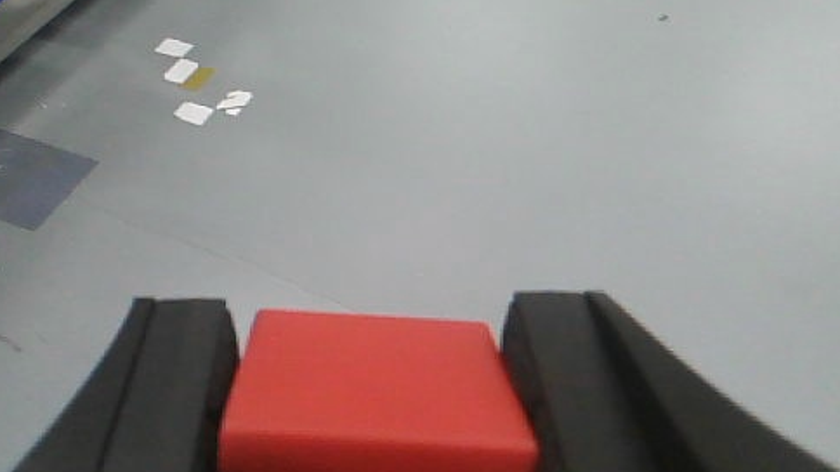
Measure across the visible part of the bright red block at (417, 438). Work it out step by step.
Real span ~ 3.6 cm
Opposite edges: (219, 438), (535, 438)
Span in pixels = 535 - 219 = 316 px
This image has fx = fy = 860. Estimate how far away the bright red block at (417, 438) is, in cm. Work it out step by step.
Depth = focal length * real span / span in pixels = 860 * 3.6 / 316 = 9.8 cm
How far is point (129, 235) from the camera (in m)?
1.399
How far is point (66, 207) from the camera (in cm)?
145.9
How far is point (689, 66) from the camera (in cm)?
157.2
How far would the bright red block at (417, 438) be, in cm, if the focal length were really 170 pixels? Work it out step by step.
Depth = focal length * real span / span in pixels = 170 * 3.6 / 316 = 1.9 cm
